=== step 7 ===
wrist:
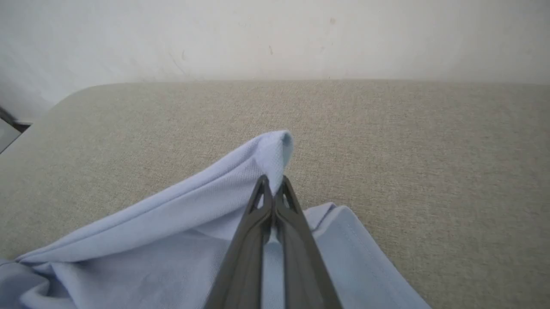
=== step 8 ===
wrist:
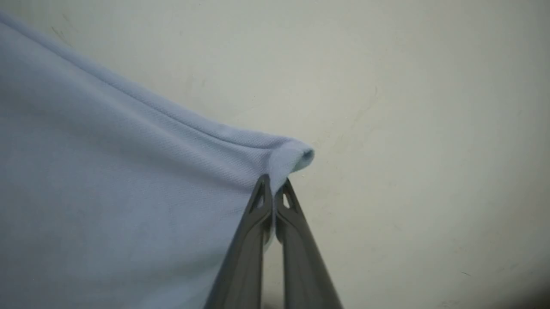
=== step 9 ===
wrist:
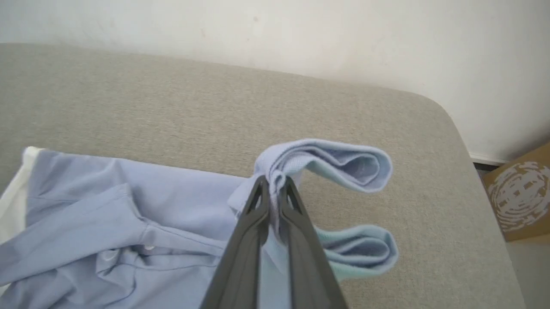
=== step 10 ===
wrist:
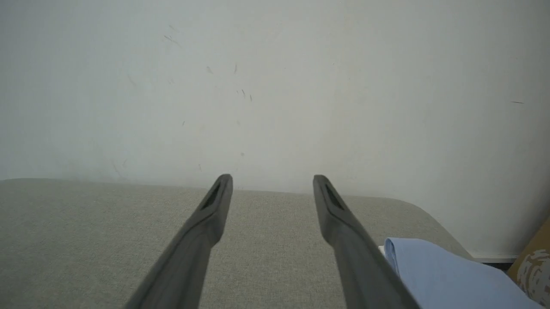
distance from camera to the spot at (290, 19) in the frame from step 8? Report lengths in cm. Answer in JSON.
{"value_cm": 25.1}
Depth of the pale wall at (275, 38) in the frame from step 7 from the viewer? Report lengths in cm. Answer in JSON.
{"value_cm": 42.5}
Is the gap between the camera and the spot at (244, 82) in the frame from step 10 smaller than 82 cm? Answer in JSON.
{"value": true}
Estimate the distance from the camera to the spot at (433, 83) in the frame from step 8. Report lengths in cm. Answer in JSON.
{"value_cm": 27.5}
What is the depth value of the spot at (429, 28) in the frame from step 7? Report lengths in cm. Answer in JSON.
{"value_cm": 33.5}
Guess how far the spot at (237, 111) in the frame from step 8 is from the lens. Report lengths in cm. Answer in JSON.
{"value_cm": 28.8}
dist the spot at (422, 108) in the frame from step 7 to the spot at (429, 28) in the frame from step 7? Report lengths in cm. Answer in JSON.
{"value_cm": 18.8}
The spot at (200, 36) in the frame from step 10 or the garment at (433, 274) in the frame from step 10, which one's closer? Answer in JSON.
{"value": "garment at (433, 274) in the frame from step 10"}
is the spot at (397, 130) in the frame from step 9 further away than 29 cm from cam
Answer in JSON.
{"value": true}
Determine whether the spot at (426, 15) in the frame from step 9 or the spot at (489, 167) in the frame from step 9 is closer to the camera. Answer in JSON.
{"value": "spot at (426, 15) in the frame from step 9"}
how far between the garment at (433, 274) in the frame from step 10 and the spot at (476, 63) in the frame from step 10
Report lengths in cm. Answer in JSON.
{"value_cm": 48.3}
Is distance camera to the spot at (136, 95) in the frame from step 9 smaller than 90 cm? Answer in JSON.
{"value": true}
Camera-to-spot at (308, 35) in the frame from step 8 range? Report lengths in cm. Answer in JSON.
{"value_cm": 25.7}
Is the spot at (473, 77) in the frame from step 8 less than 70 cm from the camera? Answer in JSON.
{"value": true}
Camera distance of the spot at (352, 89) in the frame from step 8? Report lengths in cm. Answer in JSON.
{"value_cm": 27.9}
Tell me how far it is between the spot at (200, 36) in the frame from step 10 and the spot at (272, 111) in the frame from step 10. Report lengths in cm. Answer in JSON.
{"value_cm": 23.3}
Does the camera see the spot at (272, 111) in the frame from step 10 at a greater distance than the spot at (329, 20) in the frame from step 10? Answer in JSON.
{"value": true}
